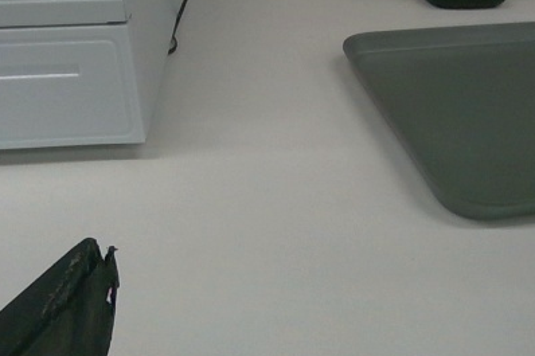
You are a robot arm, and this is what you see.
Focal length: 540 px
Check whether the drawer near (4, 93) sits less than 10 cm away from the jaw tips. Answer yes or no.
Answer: No.
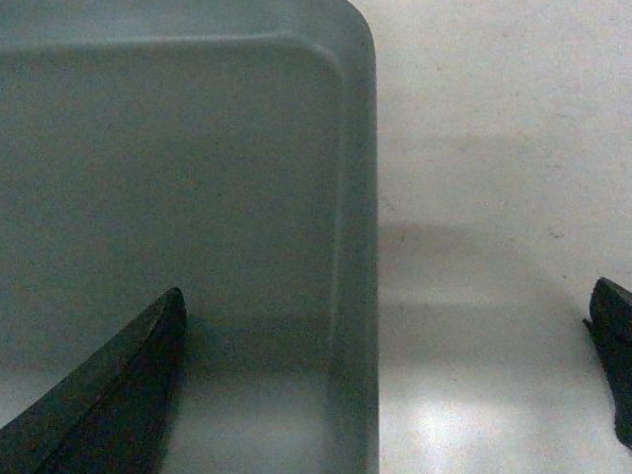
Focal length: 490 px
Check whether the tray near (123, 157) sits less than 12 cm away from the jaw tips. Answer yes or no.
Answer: Yes.
